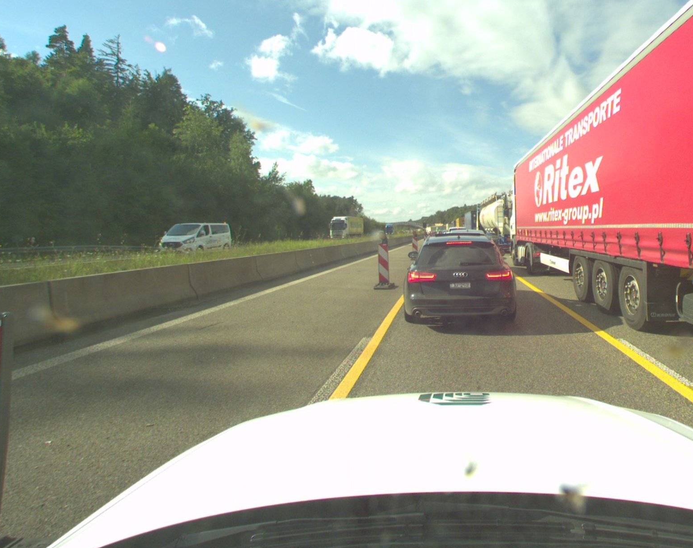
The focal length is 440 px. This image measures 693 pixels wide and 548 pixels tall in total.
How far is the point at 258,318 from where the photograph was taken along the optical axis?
8.43m

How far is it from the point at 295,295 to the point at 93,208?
1297 inches

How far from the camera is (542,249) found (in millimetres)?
13035

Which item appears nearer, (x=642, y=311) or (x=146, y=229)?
(x=642, y=311)

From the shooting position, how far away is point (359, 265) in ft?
65.2

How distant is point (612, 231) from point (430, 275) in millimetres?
2983

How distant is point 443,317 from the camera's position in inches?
252

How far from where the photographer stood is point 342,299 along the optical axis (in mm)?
10361

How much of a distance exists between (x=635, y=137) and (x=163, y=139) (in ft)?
175

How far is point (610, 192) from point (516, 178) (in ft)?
32.1

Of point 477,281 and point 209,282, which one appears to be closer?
point 477,281

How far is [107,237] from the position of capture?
4046 cm

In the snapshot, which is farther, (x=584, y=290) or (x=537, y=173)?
(x=537, y=173)

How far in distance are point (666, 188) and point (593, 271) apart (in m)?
3.51

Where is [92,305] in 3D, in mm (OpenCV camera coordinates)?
(-4157, 469, 8766)

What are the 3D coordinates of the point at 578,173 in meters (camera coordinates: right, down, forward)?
(4.58, -1.93, 7.70)

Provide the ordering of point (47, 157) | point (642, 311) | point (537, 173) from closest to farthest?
point (642, 311), point (537, 173), point (47, 157)

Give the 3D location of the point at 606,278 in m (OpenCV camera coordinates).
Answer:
(4.58, 0.12, 6.95)

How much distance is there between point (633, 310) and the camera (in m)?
5.84

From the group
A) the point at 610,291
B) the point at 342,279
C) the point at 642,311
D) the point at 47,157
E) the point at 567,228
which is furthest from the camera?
the point at 47,157

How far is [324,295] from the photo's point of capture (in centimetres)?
1111

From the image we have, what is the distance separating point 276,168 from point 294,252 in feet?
219

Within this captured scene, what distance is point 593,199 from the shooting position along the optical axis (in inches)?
275
